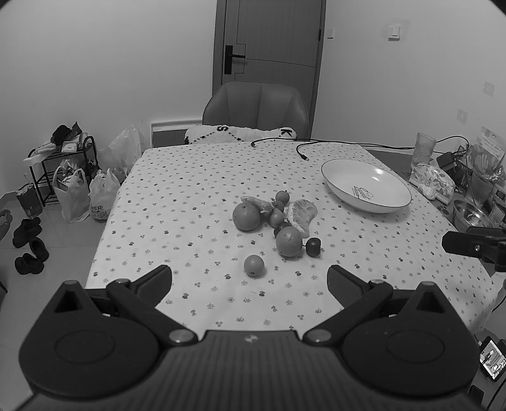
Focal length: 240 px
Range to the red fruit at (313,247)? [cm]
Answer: 30.4 centimeters or so.
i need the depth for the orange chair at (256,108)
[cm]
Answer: Roughly 101.2 centimeters.
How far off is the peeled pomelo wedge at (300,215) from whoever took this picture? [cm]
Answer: Its depth is about 36.6 centimeters.
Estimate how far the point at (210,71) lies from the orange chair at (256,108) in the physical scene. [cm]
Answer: Roughly 82.6 centimeters.
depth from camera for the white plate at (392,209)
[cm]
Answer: Somewhere near 36.9 centimeters.
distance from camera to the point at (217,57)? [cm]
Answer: About 145.1 centimeters.
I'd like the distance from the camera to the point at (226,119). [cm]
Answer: That's 100.0 centimeters.
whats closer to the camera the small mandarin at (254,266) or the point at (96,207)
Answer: The small mandarin at (254,266) is nearer the lens.
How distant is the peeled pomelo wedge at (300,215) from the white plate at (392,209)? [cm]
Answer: roughly 17.6 centimeters
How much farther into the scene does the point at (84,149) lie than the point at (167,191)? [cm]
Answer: Roughly 93.5 centimeters.
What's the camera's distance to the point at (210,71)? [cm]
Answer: I'd say 151.3 centimeters.
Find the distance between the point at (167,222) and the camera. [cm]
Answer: The camera is 35.2 centimeters from the point at (167,222).
